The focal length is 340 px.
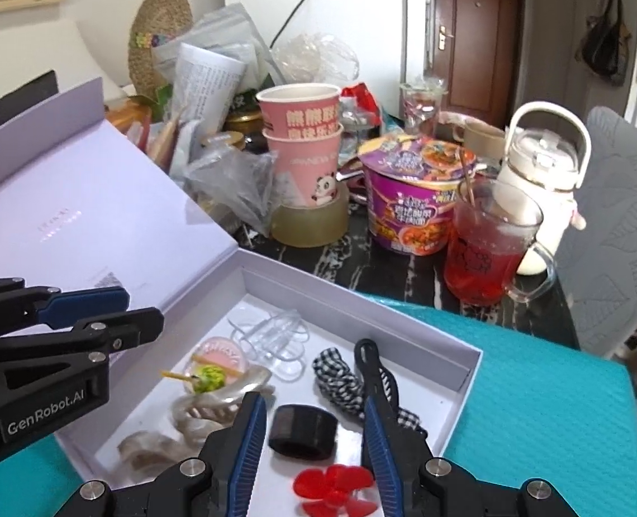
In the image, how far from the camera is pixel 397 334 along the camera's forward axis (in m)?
0.24

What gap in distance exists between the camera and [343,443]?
0.696 feet

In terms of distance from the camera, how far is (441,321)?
290 millimetres

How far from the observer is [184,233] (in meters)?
0.28

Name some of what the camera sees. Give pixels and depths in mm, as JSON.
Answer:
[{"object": "black cylindrical clip", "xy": [303, 431], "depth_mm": 188}]

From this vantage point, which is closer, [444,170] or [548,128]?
[444,170]

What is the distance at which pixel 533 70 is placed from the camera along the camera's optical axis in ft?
7.92

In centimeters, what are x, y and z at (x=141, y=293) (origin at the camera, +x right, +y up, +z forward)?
(-13.6, -2.4, 24.0)

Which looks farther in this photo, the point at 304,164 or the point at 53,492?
the point at 304,164

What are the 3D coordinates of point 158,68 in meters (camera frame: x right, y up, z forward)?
(-0.259, 0.328, 0.469)

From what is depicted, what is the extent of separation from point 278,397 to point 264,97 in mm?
295

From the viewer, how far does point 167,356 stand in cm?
25.5

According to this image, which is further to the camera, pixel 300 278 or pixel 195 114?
pixel 195 114

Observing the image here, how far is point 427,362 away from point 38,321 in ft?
0.82

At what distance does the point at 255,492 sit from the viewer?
18.6 centimetres

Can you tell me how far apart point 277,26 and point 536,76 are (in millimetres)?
2913

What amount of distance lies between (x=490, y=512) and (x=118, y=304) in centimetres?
19.4

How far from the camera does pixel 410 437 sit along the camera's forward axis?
0.274 ft
